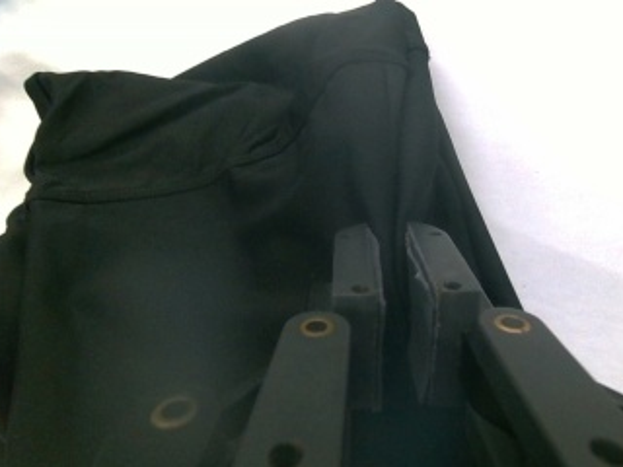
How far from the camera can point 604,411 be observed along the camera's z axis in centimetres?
4.7

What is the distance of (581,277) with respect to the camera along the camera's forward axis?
12.7 cm

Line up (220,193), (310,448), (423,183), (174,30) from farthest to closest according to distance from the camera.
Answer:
(174,30)
(220,193)
(423,183)
(310,448)

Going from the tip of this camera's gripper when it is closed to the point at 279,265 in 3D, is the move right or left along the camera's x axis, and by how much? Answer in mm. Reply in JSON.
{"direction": "left", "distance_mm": 30}

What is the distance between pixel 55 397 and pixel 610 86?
226mm

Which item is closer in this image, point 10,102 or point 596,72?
point 596,72

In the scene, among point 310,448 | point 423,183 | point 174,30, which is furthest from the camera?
point 174,30

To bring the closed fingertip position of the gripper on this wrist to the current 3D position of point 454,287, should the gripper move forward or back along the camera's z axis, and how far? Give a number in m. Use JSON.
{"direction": "back", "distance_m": 0.036}

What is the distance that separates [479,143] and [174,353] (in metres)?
0.13

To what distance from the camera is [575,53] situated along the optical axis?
0.549ft

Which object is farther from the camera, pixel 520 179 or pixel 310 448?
pixel 520 179

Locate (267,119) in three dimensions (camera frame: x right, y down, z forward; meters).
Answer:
(-0.018, -0.048, 0.180)

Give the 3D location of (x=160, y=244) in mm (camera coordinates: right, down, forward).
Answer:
(-58, 4, 169)

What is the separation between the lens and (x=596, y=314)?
121 millimetres

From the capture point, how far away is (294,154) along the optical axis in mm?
171

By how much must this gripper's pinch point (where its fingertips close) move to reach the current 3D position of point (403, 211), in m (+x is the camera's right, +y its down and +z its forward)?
(0.008, -0.013, 0.011)

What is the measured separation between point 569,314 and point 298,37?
0.491 feet

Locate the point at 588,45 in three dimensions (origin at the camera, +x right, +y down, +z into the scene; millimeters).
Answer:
(117, -79, 167)

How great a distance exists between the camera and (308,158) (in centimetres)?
16.3

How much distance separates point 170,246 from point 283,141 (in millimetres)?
61

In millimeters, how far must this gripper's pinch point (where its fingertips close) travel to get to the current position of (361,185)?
31

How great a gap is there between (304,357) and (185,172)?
0.445ft

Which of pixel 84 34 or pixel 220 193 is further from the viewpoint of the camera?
pixel 84 34

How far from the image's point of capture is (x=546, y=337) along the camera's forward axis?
0.06 m

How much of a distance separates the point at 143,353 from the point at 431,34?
18.2cm

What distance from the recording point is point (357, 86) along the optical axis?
157 mm

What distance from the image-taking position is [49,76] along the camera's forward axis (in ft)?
0.72
